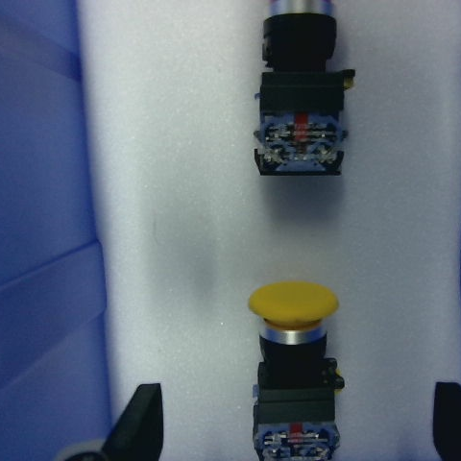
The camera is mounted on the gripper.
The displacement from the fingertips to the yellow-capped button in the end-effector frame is 0 cm to the left, 2 cm up and 3 cm forward.
